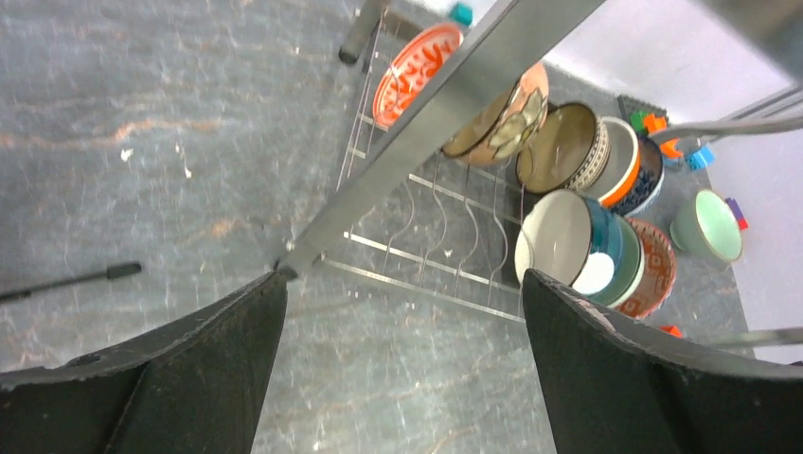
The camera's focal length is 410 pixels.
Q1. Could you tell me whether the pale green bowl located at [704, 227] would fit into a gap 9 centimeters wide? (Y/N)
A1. N.

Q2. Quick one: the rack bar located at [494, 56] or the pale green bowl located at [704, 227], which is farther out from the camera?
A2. The pale green bowl.

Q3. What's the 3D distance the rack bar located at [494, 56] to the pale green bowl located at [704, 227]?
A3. 27 inches.

